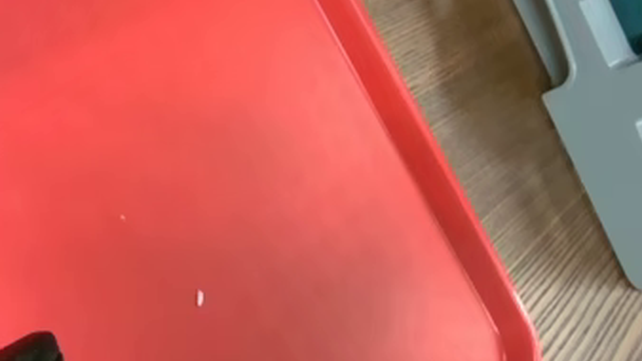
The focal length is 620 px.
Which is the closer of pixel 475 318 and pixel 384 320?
pixel 384 320

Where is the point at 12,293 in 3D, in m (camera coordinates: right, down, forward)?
(-0.109, 0.040, 0.230)

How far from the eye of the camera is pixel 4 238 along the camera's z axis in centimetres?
23.1

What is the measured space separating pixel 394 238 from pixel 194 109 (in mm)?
122

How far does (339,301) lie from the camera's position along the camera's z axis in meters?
0.300

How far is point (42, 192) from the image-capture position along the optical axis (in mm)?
240

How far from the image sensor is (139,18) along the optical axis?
0.270m

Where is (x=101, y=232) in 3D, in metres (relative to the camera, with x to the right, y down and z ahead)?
(-0.085, 0.020, 0.249)

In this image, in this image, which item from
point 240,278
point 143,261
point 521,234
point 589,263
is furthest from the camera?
point 589,263

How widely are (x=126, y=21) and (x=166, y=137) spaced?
0.052m

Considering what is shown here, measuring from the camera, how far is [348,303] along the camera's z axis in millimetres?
302

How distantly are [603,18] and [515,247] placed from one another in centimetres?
15.2

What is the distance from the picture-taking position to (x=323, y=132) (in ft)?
1.021

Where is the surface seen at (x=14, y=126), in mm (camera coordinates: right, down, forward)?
(-114, -21, 238)

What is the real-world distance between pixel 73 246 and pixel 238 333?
77 millimetres

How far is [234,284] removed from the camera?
27.4cm

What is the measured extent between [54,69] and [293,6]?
0.120 m

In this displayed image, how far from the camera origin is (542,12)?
395mm

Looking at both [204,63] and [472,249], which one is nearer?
[204,63]

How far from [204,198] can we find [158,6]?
8.7cm

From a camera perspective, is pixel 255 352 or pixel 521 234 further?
pixel 521 234

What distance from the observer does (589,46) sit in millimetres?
369

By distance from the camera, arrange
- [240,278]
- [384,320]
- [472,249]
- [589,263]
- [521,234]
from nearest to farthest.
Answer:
[240,278]
[384,320]
[472,249]
[521,234]
[589,263]
